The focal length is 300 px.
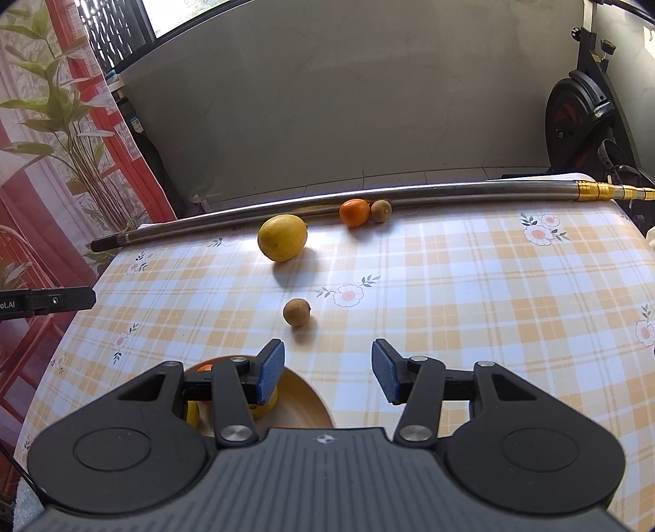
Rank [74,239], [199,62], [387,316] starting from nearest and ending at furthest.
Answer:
1. [387,316]
2. [74,239]
3. [199,62]

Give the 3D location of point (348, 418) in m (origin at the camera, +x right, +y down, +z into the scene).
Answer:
(0.018, 0.118, 0.224)

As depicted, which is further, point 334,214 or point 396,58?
point 396,58

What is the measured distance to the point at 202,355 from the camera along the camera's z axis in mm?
307

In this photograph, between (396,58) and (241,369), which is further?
(396,58)

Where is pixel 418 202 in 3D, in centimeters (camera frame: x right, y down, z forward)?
(12.4, -9.0, 38.4)

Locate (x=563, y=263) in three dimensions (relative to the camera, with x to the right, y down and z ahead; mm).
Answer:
(261, -8, 260)

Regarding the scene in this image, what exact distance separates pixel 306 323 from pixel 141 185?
905 millimetres

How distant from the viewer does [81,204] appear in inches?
27.02

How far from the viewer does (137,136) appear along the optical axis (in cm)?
127.6

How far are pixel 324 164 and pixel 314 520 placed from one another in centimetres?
151.6

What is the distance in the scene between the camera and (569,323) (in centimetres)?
21.4

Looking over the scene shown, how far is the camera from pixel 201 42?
102.8cm

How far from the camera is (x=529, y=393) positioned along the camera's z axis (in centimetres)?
6.4

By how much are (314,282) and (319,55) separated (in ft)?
3.79

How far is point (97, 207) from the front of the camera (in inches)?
29.17

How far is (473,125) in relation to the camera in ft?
3.75

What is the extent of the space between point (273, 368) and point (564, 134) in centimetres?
126.5

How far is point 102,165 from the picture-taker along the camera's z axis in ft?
2.39

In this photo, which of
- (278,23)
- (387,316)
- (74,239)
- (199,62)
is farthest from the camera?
(199,62)

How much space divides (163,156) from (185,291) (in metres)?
1.50

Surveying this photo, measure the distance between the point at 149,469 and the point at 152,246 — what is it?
572 millimetres

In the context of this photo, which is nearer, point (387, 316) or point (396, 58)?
point (387, 316)
